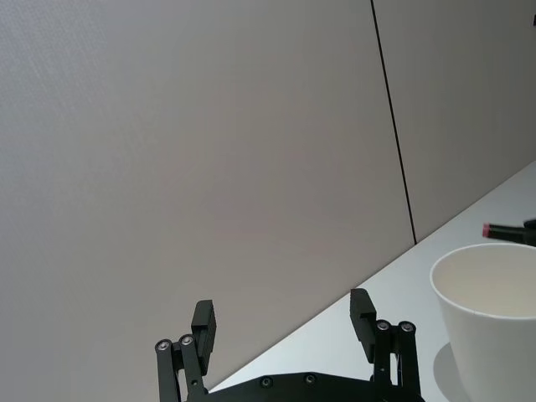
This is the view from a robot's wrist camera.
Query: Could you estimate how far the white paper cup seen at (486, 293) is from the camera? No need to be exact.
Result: Approximately 11 inches.
